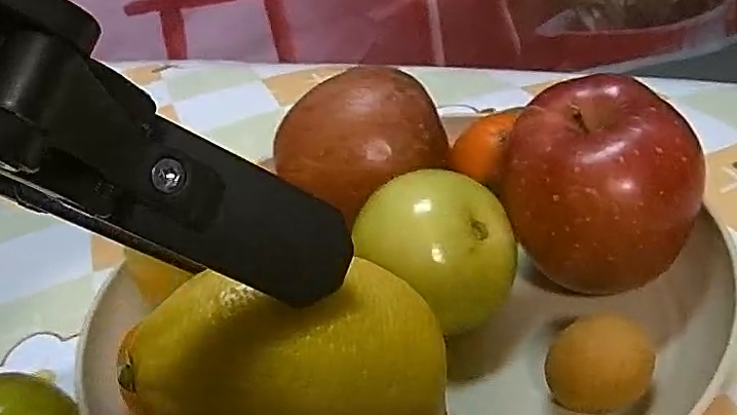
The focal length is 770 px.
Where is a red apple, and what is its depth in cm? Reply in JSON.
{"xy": [606, 168], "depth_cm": 18.8}
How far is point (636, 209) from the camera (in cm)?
18.5
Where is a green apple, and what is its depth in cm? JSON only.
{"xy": [435, 229], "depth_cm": 20.3}
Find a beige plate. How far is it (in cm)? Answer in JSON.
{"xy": [692, 308], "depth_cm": 19.7}
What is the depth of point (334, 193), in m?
0.237
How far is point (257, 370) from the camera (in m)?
0.121
